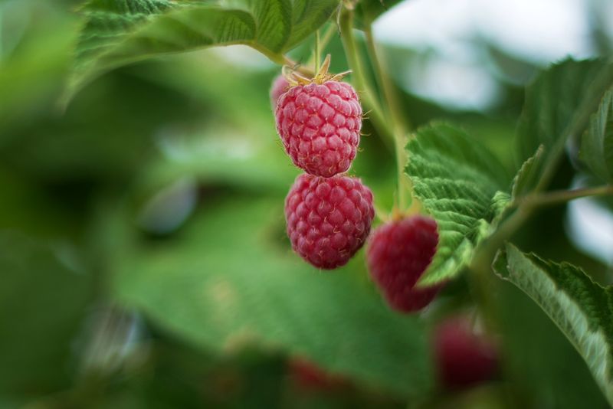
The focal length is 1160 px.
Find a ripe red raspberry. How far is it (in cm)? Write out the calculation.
Pixel: (320, 126)
Edge pixels: (313, 83), (328, 177)
Apparent span = √((328 − 313)² + (177 − 83)²) = 95 px
Real span ≈ 2.0 cm
Depth = focal length × real span ÷ apparent span = 1160 × 2.0 ÷ 95 = 24.4 cm
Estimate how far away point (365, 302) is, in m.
0.347
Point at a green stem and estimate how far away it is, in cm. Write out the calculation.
Pixel: (395, 120)
Edge pixels: (368, 25), (405, 209)
Apparent span = √((405 − 368)² + (209 − 25)²) = 188 px
Real span ≈ 4.5 cm
Depth = focal length × real span ÷ apparent span = 1160 × 4.5 ÷ 188 = 27.8 cm
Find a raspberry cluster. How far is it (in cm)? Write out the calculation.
Pixel: (344, 196)
Edge pixels: (284, 76), (406, 311)
Apparent span = √((406 − 284)² + (311 − 76)²) = 265 px
Real span ≈ 5.6 cm
Depth = focal length × real span ÷ apparent span = 1160 × 5.6 ÷ 265 = 24.5 cm
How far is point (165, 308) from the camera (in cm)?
36.6
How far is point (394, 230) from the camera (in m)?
0.262
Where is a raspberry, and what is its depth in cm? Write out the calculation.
Pixel: (328, 218)
Edge pixels: (320, 267), (334, 176)
Apparent span = √((334 − 320)² + (267 − 176)²) = 92 px
Real span ≈ 1.9 cm
Depth = focal length × real span ÷ apparent span = 1160 × 1.9 ÷ 92 = 24.0 cm
